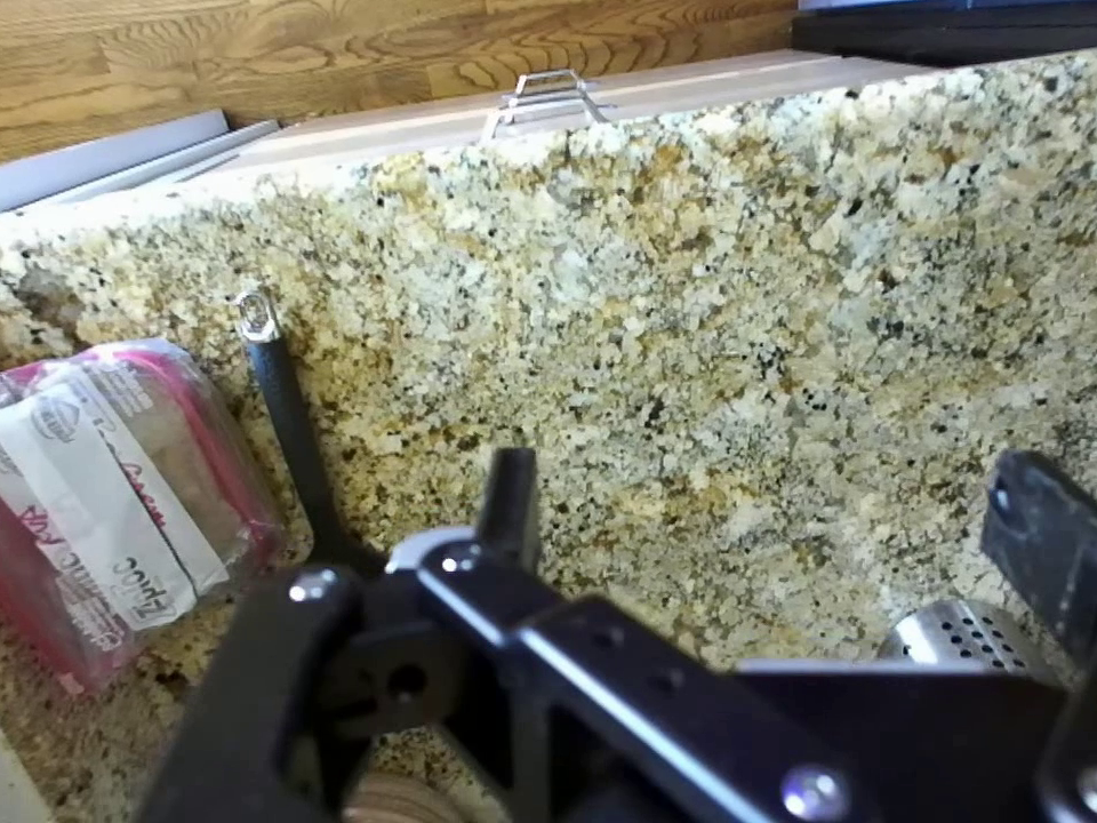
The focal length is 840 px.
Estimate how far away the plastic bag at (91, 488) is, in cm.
48.0
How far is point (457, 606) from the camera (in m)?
0.106
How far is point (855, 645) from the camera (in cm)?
66.9
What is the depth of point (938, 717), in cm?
8.9
